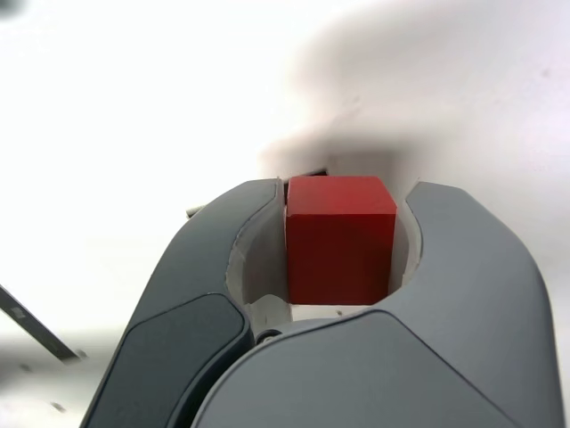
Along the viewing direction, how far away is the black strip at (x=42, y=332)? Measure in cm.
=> 29.9
